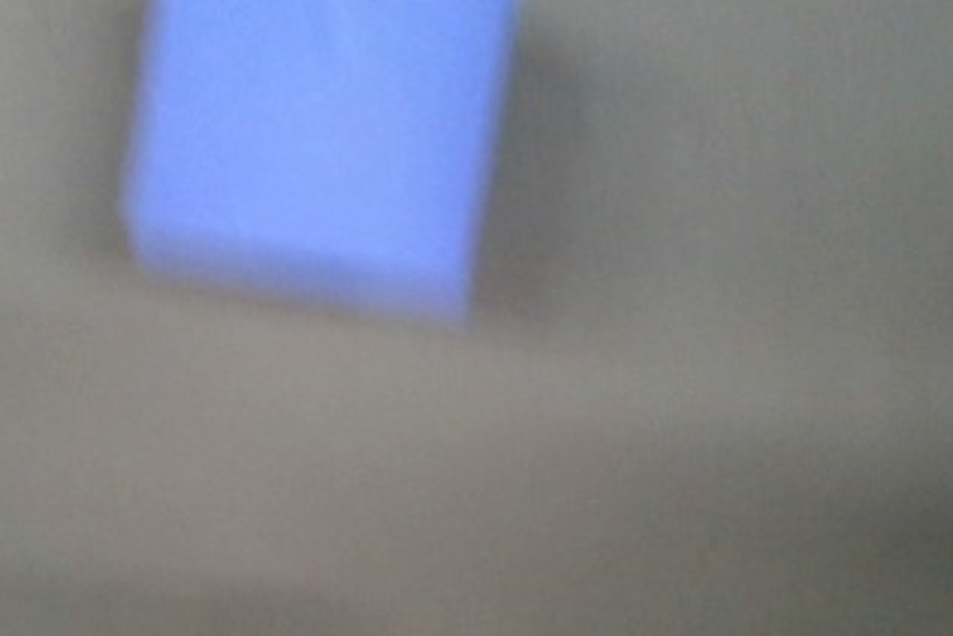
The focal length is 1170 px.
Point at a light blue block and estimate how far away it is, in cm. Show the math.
Location: (327, 46)
Opposite edges: (146, 69), (498, 119)
Size in pixels = sqrt((498 - 146)^2 + (119 - 69)^2) = 356 px
Actual size ≈ 6.0 cm
Depth = focal length * actual size / size in pixels = 1170 * 6.0 / 356 = 19.7 cm
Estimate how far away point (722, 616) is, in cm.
27.0
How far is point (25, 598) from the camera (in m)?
0.274
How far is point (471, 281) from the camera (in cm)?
26.0
